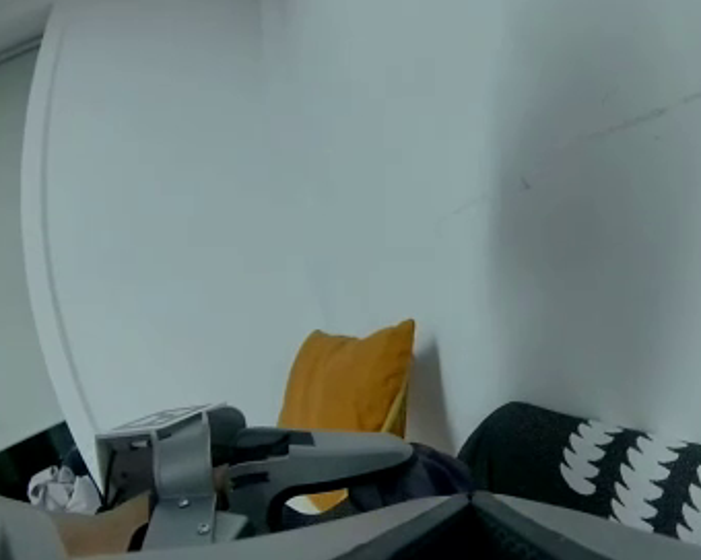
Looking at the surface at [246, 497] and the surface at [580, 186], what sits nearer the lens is the surface at [246, 497].
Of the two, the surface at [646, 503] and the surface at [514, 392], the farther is the surface at [514, 392].
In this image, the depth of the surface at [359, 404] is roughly 49.7 centimeters.
